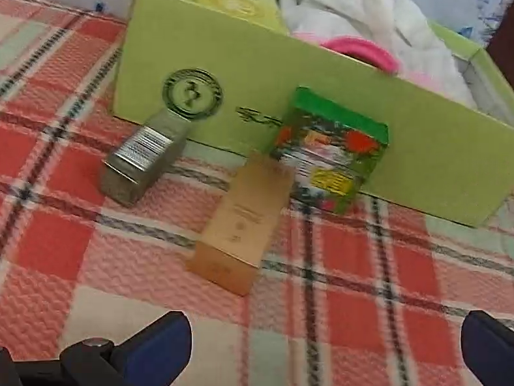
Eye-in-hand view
> Given a maximum jaw aperture of 110 mm, is the green box at pixel [332, 123] narrow enough to be grasped between the jaws?
Yes
> To reach the grey carton at pixel [143, 165], which way would the green printed carton at pixel [332, 162] need to slide across the image, right or left?
Left
> Check this for me: is the green printed carton at pixel [332, 162] narrower than 30 mm?
No
> Starting at the gloves in the picture, would you move down or up to reach the green printed carton at pixel [332, 162]?
Down
> Taking the grey carton at pixel [143, 165] as the reference point, is the green box at pixel [332, 123] to the right or to the left in the picture?
Right
